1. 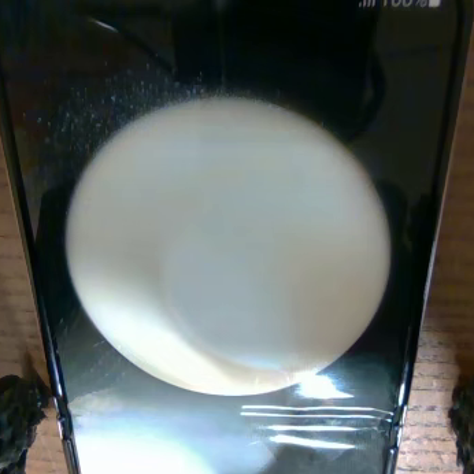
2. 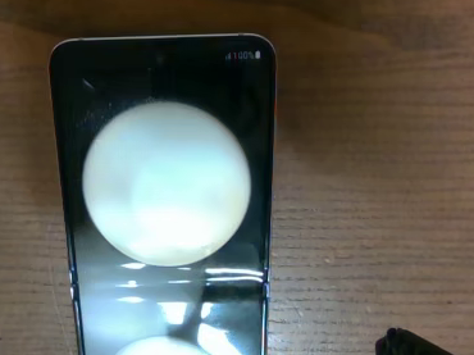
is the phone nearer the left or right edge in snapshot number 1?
right
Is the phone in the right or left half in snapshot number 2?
left
